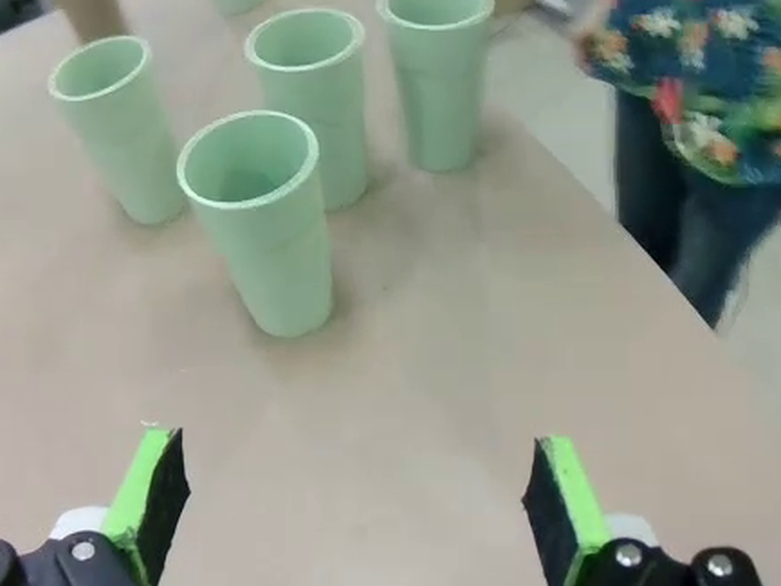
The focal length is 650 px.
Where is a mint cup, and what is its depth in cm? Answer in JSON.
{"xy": [248, 170], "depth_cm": 45.5}
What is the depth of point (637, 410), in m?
0.41
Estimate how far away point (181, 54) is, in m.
0.80
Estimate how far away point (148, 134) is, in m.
0.53
